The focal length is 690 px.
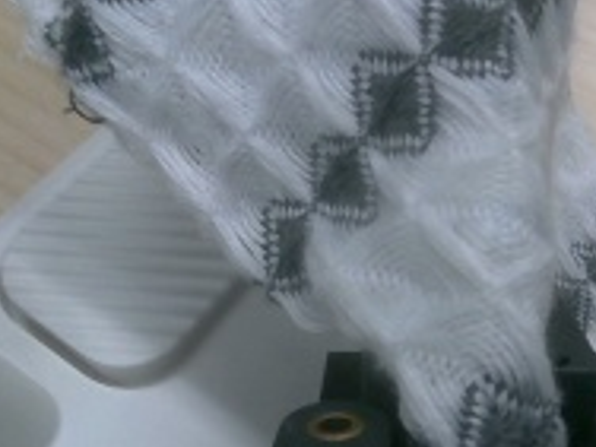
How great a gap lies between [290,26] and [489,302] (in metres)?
0.037

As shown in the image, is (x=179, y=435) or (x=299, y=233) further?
(x=179, y=435)

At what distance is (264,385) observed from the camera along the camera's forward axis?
119 mm

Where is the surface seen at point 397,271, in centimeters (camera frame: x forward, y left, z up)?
(7.6, -1.1, -0.5)

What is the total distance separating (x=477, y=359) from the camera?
2.85 inches

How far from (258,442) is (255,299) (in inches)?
0.94

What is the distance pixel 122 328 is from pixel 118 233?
0.71 inches

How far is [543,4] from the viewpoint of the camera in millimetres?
74

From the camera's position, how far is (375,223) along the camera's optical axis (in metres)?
0.076

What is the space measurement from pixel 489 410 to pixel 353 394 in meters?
0.017

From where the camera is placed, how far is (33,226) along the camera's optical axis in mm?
131

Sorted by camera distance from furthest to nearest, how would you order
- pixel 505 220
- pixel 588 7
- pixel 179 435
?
pixel 588 7 > pixel 179 435 > pixel 505 220

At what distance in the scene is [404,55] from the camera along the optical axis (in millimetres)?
72

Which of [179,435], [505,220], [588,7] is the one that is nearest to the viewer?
[505,220]

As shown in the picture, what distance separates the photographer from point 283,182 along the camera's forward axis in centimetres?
8.0

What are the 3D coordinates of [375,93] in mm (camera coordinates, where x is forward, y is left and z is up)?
(74, -8, 14)

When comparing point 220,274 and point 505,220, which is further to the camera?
point 220,274

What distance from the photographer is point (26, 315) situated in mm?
124

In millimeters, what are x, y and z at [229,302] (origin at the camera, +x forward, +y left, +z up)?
(124, 12, -14)

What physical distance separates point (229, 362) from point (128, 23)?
62 mm

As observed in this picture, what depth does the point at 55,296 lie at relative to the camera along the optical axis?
12.4cm

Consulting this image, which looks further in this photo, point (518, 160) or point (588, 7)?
point (588, 7)
